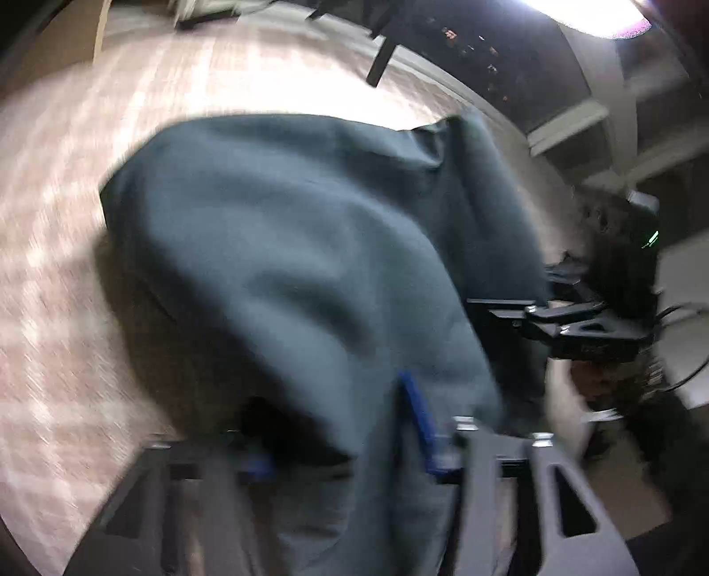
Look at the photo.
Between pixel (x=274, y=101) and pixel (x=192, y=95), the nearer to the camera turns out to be pixel (x=192, y=95).
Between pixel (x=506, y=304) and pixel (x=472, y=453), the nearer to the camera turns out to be pixel (x=472, y=453).
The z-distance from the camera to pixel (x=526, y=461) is 61 millimeters.
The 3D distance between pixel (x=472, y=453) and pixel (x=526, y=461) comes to 20 millimeters.
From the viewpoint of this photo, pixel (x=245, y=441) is 76 millimeters away.
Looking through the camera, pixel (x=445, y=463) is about 65 millimeters away.
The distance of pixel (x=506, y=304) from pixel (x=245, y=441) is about 190 millimeters.
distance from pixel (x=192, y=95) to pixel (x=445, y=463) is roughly 239 millimeters
